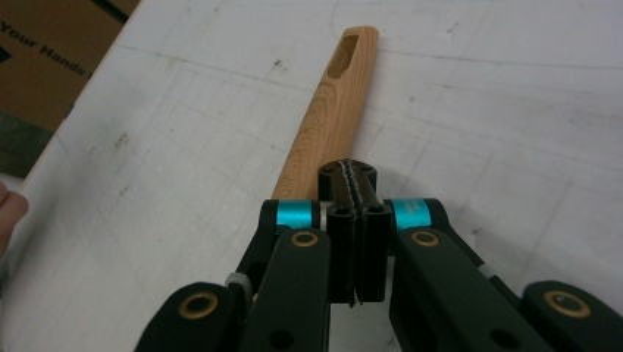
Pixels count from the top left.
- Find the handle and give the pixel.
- (331, 110)
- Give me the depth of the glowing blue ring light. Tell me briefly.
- This photo doesn't show any glowing blue ring light.
